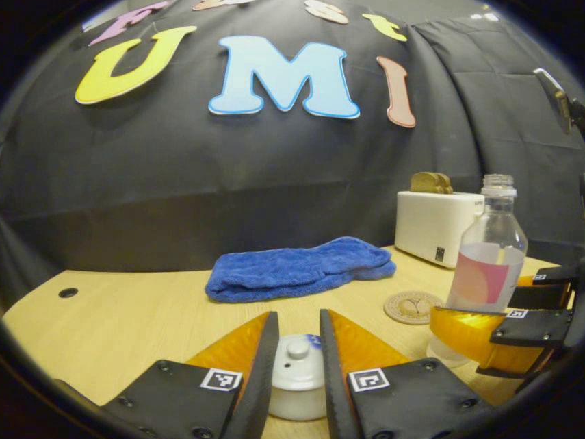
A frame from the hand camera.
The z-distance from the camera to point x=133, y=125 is 36.7 centimetres.
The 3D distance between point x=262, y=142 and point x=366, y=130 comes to 28.8 centimetres.
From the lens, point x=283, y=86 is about 44.9 centimetres away.
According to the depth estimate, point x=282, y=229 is 50.7 centimetres from the camera.
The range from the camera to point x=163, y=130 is 39.3 centimetres.
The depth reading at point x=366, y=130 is 52.7 centimetres.
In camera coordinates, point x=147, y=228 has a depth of 42.0 centimetres.
